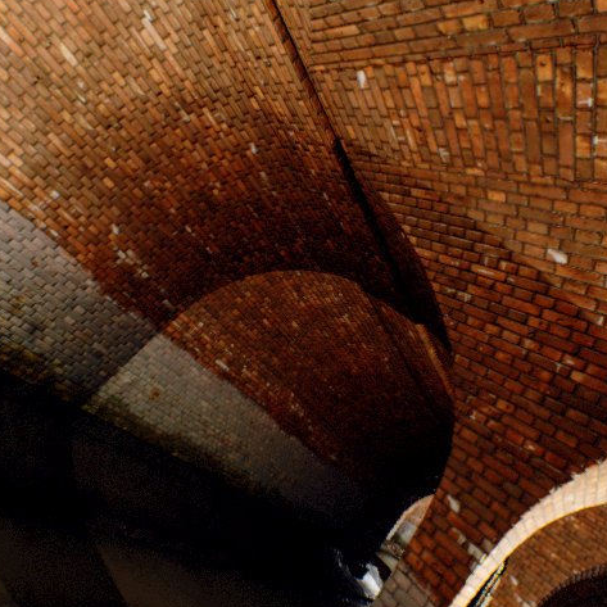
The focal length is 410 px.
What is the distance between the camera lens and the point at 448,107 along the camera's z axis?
2.80m

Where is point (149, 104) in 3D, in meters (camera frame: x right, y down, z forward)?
(-1.73, -2.22, 4.60)

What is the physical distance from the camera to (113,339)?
5.92 meters

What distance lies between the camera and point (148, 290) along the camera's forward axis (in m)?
5.97

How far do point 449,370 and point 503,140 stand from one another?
4718mm

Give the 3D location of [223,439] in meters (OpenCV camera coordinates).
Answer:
(-1.59, 2.71, 8.03)

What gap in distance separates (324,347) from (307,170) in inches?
172

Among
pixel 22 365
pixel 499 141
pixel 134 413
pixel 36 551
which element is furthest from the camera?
pixel 134 413

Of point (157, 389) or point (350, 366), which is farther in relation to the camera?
point (350, 366)

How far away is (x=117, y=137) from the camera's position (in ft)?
15.8

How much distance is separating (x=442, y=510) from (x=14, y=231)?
537 cm

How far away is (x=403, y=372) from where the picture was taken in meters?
8.48

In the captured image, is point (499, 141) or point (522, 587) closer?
point (499, 141)

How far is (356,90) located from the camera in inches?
128

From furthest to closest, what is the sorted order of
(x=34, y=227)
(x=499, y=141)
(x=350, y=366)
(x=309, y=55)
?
(x=350, y=366) > (x=34, y=227) > (x=309, y=55) > (x=499, y=141)

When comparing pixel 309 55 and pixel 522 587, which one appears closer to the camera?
pixel 309 55

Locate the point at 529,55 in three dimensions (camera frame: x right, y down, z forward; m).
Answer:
(1.18, -1.29, 2.21)

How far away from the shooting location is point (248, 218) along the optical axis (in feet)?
19.0

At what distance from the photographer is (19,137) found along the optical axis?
174 inches

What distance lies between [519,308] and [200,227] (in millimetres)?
4204

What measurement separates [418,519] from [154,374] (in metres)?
30.3

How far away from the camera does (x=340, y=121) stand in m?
3.67

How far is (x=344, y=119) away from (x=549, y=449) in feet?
10.3
